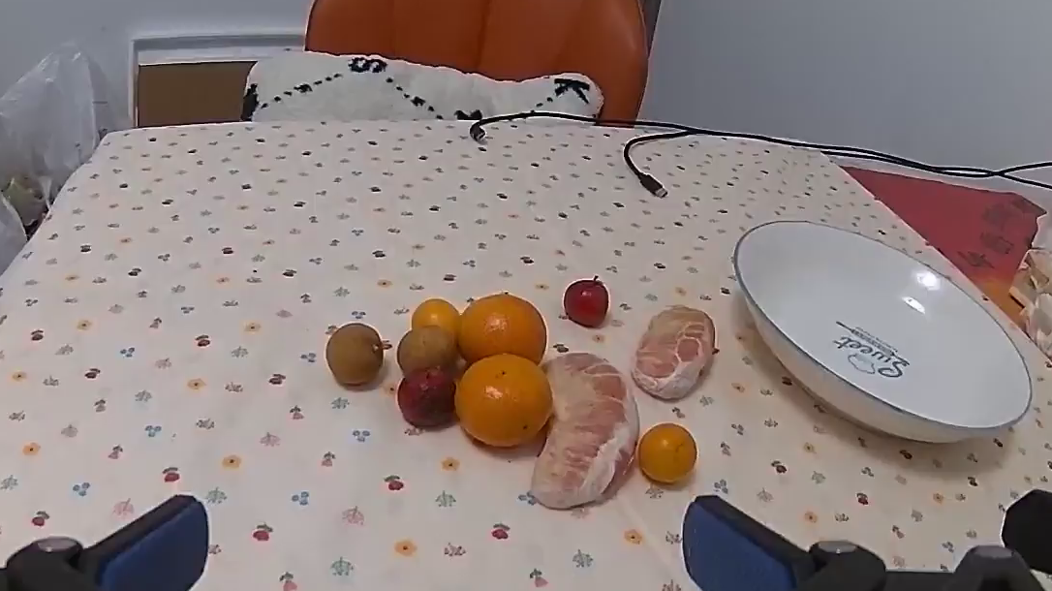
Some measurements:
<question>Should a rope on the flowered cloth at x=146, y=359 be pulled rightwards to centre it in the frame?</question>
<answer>yes</answer>
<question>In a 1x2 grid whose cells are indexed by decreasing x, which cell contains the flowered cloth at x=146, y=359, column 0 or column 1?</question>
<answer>column 1</answer>
